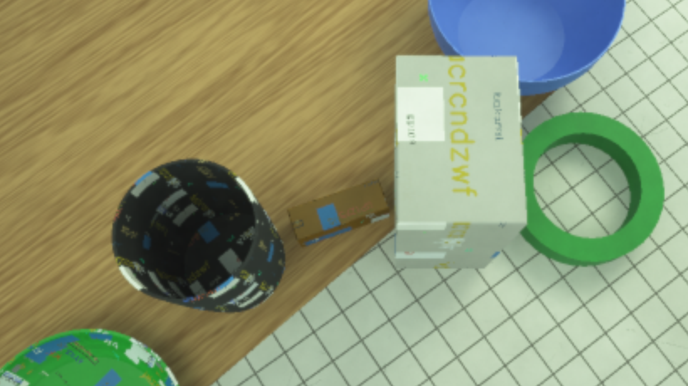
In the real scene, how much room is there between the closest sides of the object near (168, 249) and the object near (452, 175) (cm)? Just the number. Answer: 7
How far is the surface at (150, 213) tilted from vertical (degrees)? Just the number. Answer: 1
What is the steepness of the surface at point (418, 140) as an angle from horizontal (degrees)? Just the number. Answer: 0
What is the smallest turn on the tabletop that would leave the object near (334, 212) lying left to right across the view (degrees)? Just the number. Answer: 19
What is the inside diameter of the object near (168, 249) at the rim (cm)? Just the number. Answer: 7
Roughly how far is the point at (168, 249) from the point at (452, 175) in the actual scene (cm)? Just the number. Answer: 21
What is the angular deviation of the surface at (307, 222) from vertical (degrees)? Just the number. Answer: 90
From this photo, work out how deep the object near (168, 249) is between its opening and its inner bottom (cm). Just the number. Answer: 11
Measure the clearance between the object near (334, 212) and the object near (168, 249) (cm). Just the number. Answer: 1
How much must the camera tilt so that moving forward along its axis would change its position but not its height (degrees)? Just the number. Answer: 75
